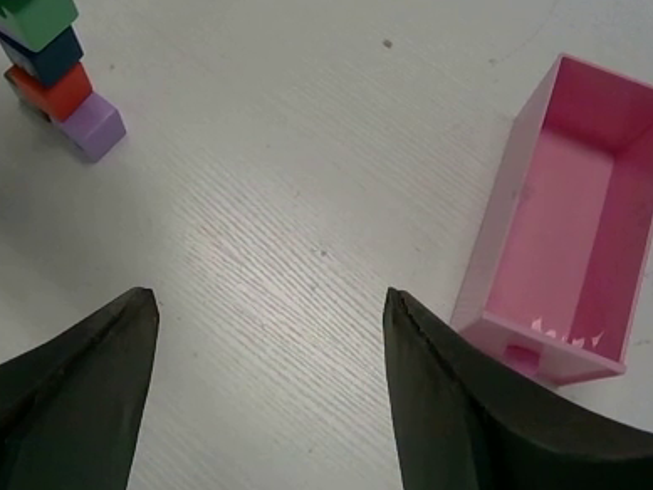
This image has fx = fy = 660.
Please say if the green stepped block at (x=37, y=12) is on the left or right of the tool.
left
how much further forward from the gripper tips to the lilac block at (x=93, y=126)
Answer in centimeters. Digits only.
21.4
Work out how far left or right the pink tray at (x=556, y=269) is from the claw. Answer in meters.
right by 0.166
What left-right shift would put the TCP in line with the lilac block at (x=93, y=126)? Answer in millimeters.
left by 117
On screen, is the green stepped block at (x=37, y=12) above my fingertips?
yes
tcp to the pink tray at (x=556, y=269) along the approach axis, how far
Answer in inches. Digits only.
6.3
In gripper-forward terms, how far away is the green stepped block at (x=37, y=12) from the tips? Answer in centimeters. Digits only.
18.8
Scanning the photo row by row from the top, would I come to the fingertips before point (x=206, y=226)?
no
